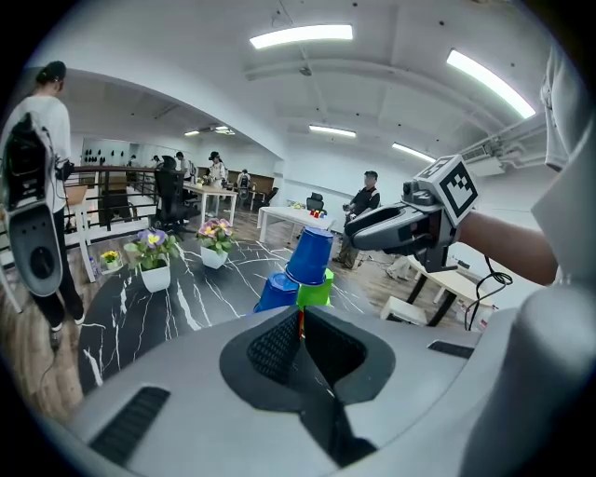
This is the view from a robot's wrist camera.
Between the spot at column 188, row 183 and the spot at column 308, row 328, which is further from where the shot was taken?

The spot at column 188, row 183.

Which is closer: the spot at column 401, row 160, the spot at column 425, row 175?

The spot at column 425, row 175.

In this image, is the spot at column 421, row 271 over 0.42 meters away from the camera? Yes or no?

Yes.

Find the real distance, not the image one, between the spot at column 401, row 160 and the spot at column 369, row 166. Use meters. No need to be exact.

1.1 meters.

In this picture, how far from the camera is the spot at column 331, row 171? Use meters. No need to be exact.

4.3 meters.

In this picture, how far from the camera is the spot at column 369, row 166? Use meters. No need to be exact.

3.9 meters.

